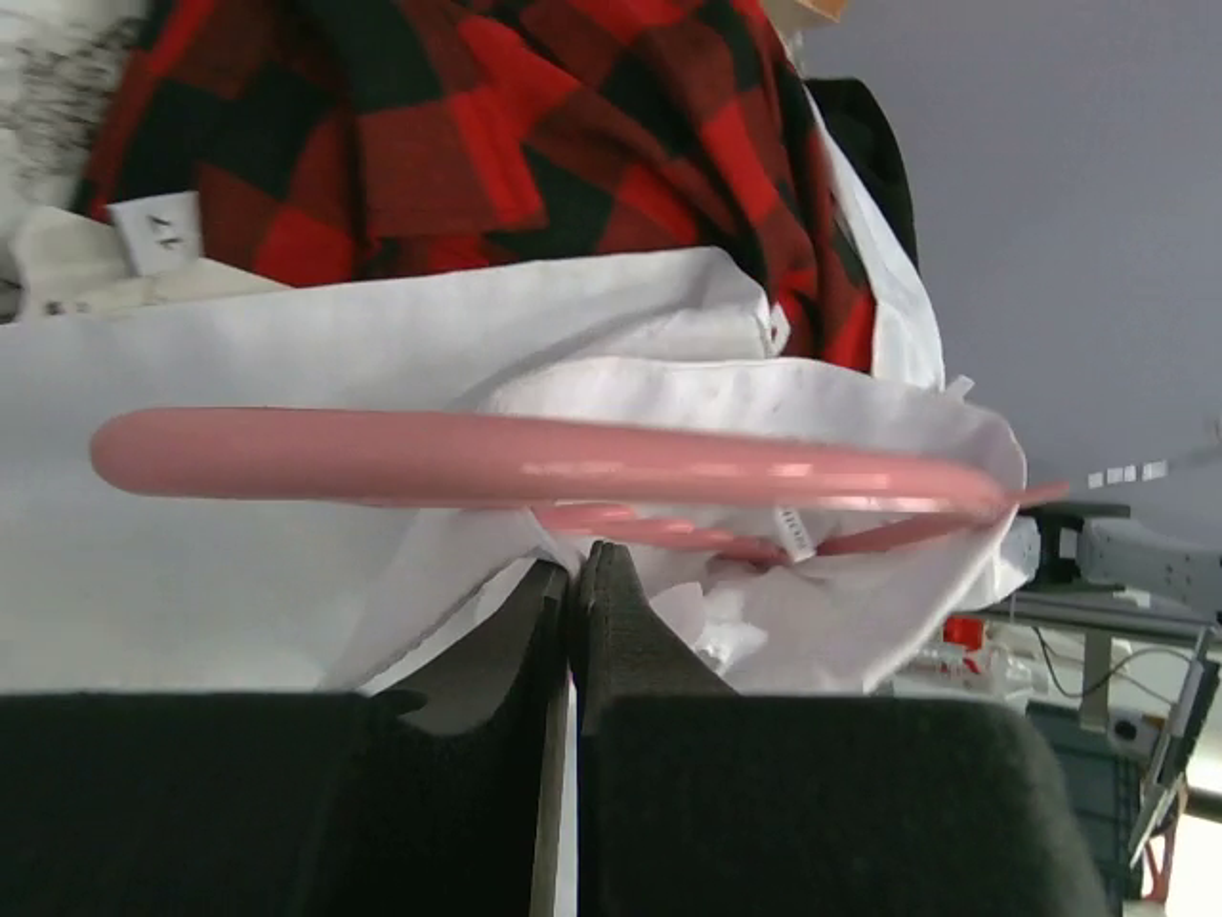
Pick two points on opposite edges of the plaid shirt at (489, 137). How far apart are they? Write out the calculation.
True span ~ 24.4 cm
Opposite edges: (123, 83), (830, 188)
Span in pixels = sqrt((830 - 123)**2 + (188 - 83)**2) = 715 px
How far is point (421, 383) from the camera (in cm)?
22.7
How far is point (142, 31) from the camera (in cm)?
19.6
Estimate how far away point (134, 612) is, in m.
0.209
